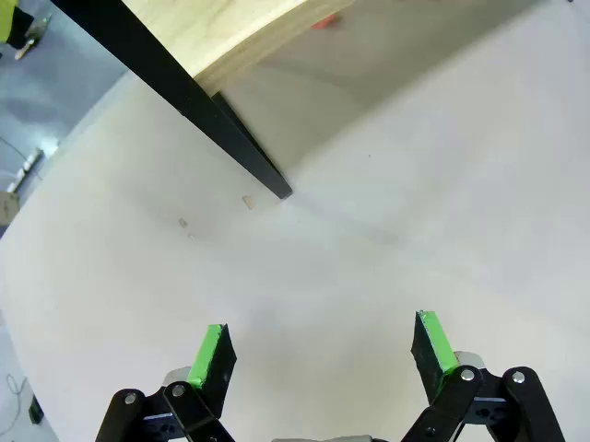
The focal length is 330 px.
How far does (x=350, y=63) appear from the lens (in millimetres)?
257

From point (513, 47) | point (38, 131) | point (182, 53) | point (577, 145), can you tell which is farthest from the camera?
point (38, 131)

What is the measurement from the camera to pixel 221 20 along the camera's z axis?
0.096m

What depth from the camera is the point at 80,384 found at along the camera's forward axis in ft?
0.881

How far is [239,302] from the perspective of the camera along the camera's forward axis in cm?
24.8

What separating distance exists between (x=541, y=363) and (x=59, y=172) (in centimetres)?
50.2

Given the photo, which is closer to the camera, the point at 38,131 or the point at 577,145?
the point at 577,145

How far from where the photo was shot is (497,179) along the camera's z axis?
22.3 cm

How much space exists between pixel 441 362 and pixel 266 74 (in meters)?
0.258

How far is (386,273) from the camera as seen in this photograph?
0.758 ft

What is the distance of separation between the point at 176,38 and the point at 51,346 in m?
0.356

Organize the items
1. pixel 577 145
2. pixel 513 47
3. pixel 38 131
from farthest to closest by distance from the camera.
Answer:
pixel 38 131 → pixel 513 47 → pixel 577 145

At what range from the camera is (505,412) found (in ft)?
0.249

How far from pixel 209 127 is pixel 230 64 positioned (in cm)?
2.8

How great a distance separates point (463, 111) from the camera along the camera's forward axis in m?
0.234

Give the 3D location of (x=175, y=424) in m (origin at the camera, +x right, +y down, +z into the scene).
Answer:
(-0.039, 0.063, 0.089)

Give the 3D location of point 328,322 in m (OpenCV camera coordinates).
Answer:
(0.021, 0.069, 0.234)

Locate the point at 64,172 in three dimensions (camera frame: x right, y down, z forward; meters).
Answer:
(-0.260, -0.060, 0.305)

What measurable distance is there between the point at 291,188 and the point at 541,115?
223 mm

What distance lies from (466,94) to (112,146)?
1.085ft

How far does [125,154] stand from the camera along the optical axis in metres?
0.288

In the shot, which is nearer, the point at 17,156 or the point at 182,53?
the point at 182,53
